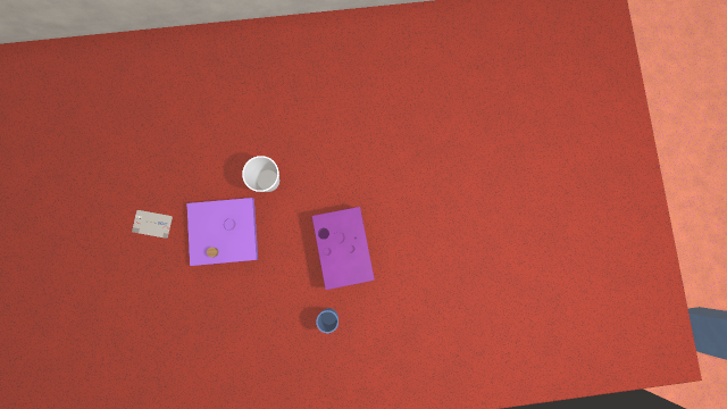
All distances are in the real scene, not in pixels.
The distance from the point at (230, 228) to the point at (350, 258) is 0.298 meters.
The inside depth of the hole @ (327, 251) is 0.007 meters.
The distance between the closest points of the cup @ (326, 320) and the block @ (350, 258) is 0.044 meters.
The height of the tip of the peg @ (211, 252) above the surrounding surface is 0.015 meters.
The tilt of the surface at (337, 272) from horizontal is 0 degrees.
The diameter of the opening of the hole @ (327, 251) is 0.018 meters.
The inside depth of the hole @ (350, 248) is 0.007 meters.
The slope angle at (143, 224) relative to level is 0 degrees.
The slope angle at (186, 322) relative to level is 0 degrees.
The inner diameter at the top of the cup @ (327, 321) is 0.043 meters.
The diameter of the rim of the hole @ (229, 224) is 0.028 meters.
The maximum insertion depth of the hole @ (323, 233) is 0.044 meters.
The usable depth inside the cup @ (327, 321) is 0.075 meters.
